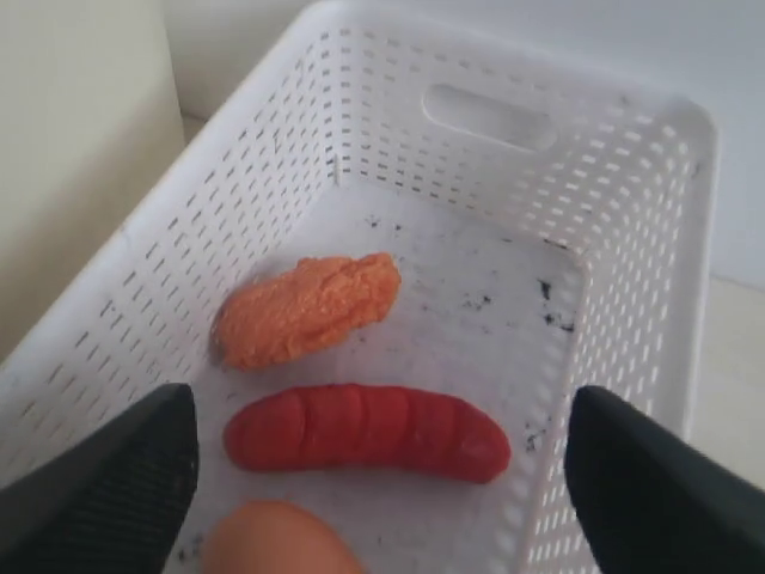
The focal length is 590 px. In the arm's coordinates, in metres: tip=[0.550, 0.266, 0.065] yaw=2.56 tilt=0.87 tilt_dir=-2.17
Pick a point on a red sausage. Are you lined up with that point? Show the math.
Red sausage: pixel (365, 432)
Where the gripper would land, going straight down: (371, 496)
Error right in the picture: about -0.003 m
Error up in the picture: about 0.016 m
Picture right, in the arm's axes = (cos(yaw), sin(yaw)) = (cos(2.56), sin(2.56)) = (-0.836, 0.549)
Picture up, in the arm's axes = (-sin(yaw), cos(yaw)) = (-0.549, -0.836)
Move = error right * picture right + error up * picture up = -0.003 * (-0.836, 0.549) + 0.016 * (-0.549, -0.836) = (-0.006, -0.015) m
Goal = tip + move = (0.550, 0.266) + (-0.006, -0.015) = (0.544, 0.251) m
Length of the move = sqrt((-0.006)^2 + (-0.015)^2) = 0.016 m
Lined up (within 0.02 m)? 0.016 < 0.02, so yes
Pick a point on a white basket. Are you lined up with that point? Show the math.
White basket: pixel (622, 239)
Where the gripper would land, going straight down: (371, 496)
Error right in the picture: about 0.095 m
Error up in the picture: about 0.091 m
Picture right, in the arm's axes = (cos(yaw), sin(yaw)) = (cos(2.56), sin(2.56)) = (-0.836, 0.549)
Picture up, in the arm's axes = (-sin(yaw), cos(yaw)) = (-0.549, -0.836)
Move = error right * picture right + error up * picture up = 0.095 * (-0.836, 0.549) + 0.091 * (-0.549, -0.836) = (-0.129, -0.024) m
Goal = tip + move = (0.550, 0.266) + (-0.129, -0.024) = (0.421, 0.242) m
Length of the move = sqrt((-0.129)^2 + (-0.024)^2) = 0.131 m
Lined up (within 0.02 m)? 0.131 >= 0.02, so no
